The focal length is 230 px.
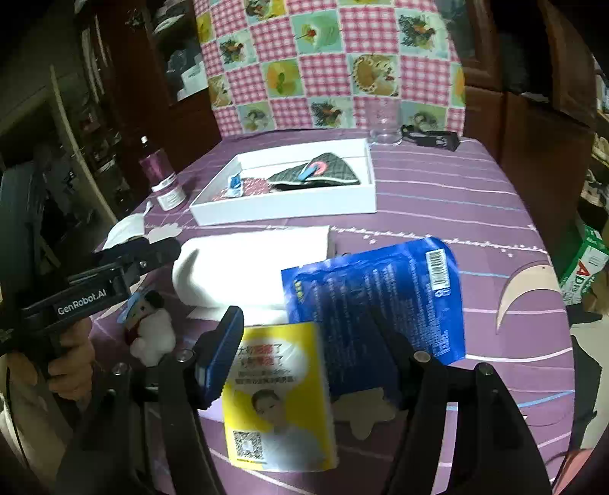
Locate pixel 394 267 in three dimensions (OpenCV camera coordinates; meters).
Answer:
(0.064, 0.012, 0.153)

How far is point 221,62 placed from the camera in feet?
1.66

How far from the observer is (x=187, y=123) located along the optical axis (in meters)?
0.76

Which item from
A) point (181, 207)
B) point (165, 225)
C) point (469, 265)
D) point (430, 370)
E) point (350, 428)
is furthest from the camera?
point (181, 207)

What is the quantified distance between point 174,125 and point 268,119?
484 millimetres

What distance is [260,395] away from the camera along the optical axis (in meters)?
0.12

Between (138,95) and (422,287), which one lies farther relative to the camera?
(138,95)

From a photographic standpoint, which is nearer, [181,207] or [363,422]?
[363,422]

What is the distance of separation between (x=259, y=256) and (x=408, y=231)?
17.0 cm

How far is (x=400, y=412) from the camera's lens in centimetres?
12.1

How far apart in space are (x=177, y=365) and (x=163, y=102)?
1.07 meters

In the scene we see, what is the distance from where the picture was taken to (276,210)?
0.999 ft

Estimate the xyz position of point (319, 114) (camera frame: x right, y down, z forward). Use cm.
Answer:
(5.1, -38.3, 57.4)

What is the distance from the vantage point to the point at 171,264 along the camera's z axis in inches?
11.56

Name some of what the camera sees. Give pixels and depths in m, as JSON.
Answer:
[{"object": "yellow tissue pack", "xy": [281, 396], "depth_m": 0.115}, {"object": "blue packet", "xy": [380, 293], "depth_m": 0.150}, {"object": "plush", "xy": [152, 327], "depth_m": 0.179}]

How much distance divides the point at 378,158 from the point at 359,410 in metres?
0.41

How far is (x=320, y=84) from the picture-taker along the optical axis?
49.2 centimetres

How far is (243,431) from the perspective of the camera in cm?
10.2
